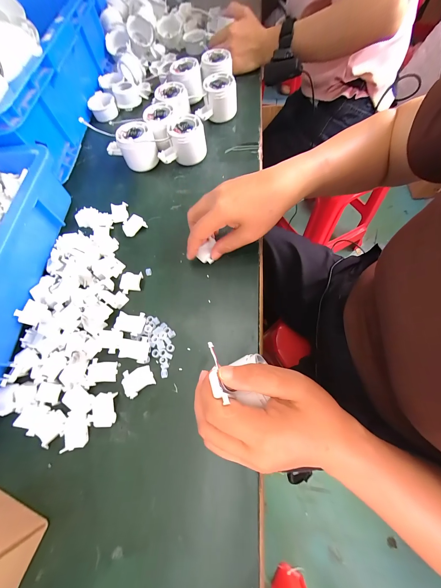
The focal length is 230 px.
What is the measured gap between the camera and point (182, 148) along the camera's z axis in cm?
35.9

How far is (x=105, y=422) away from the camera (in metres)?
0.24

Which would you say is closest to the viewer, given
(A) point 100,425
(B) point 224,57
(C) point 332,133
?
(A) point 100,425

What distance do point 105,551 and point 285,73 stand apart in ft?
2.43

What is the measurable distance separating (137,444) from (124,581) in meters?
0.10

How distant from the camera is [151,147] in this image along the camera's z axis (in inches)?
13.82

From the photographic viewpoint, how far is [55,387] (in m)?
0.26

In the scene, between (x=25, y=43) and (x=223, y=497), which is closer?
(x=223, y=497)

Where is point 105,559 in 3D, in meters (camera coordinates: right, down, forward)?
(-0.105, 0.243, 0.206)

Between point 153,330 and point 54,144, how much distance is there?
1.170ft

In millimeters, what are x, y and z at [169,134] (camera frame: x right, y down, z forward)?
(-79, -248, 349)

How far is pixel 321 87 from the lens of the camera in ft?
1.87

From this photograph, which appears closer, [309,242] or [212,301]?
[212,301]

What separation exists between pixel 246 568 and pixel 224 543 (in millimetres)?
23

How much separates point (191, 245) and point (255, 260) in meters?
0.09

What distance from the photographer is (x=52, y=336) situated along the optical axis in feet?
0.92

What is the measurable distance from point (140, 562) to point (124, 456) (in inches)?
3.33

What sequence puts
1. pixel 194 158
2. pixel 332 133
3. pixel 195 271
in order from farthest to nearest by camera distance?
pixel 332 133 > pixel 194 158 > pixel 195 271

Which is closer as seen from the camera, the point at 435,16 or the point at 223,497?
the point at 223,497

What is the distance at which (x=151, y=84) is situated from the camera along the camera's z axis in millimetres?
467

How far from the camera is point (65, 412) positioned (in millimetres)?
250

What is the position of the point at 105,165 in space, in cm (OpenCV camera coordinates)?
(-21.2, -23.8, 41.5)

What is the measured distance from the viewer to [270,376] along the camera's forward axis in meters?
0.17
